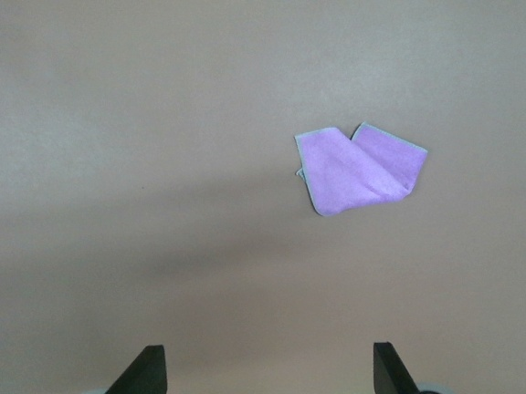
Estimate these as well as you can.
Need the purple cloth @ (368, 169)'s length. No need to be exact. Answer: Approx. 20 centimeters.
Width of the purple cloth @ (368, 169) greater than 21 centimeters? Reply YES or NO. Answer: NO.
